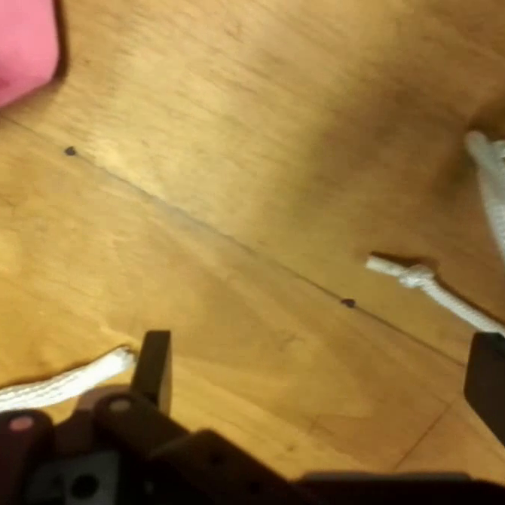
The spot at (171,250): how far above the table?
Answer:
Approx. 0.0 centimeters.
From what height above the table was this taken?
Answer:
Approx. 23.7 centimeters.
